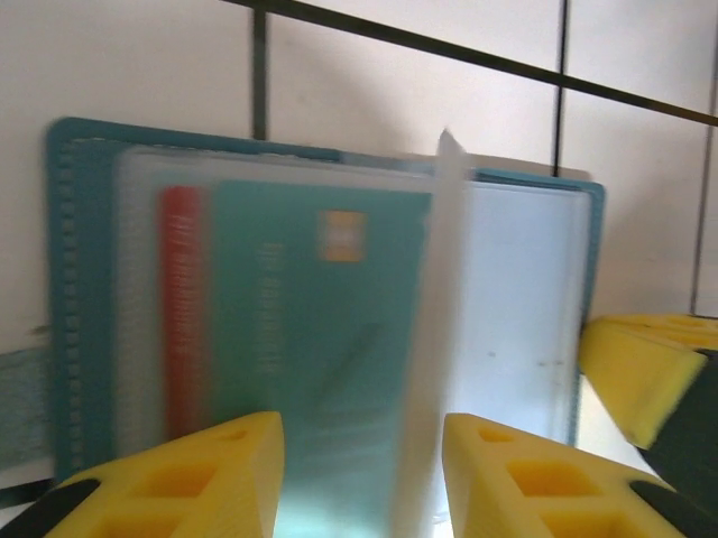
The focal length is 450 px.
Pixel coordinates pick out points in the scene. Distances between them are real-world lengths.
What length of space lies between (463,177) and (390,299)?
0.133 ft

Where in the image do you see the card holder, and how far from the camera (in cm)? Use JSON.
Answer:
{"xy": [79, 291], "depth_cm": 7.9}

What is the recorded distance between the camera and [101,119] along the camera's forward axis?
0.08 m

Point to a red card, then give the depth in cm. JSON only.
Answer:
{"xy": [181, 325], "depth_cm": 8.7}

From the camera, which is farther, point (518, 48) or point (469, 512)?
point (518, 48)

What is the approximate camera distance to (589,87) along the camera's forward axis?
0.491ft

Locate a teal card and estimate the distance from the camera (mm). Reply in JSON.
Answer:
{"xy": [320, 337], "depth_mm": 100}

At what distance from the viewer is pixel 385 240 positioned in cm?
10.7

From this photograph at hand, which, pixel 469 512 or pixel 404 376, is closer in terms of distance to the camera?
pixel 469 512

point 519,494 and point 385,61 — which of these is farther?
point 385,61

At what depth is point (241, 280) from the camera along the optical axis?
92 mm

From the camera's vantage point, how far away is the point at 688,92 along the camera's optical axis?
0.18 meters

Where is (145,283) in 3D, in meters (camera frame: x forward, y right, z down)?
(0.083, -0.040, 0.002)

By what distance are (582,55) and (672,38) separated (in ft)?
0.18

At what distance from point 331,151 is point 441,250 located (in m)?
0.04

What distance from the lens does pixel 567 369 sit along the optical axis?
5.83 inches

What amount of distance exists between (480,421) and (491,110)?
0.09m

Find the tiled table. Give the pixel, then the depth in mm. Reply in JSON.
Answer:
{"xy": [136, 67], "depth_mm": 85}

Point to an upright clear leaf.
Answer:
(443, 281)

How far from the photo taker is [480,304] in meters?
0.12

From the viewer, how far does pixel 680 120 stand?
179mm

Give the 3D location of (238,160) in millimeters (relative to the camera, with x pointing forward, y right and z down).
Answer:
(90, -24, -22)
